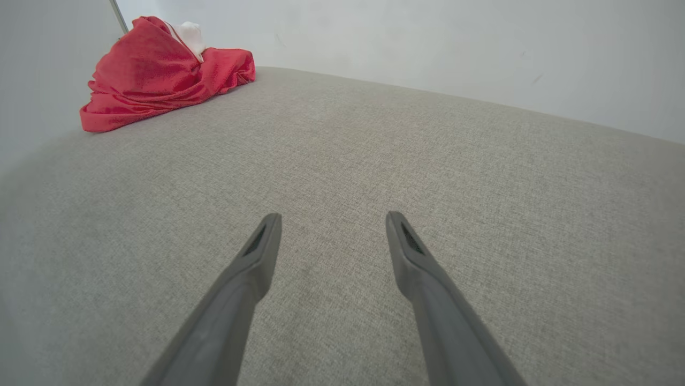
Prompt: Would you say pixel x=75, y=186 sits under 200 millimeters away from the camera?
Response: No

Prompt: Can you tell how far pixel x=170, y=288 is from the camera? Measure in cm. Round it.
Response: 16 centimeters

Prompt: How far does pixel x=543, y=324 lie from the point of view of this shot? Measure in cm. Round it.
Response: 12 centimeters

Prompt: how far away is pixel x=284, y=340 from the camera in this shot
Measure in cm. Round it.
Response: 13 centimeters

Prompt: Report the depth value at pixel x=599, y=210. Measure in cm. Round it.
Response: 16 centimeters

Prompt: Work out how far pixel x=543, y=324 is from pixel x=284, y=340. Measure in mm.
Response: 124 millimeters

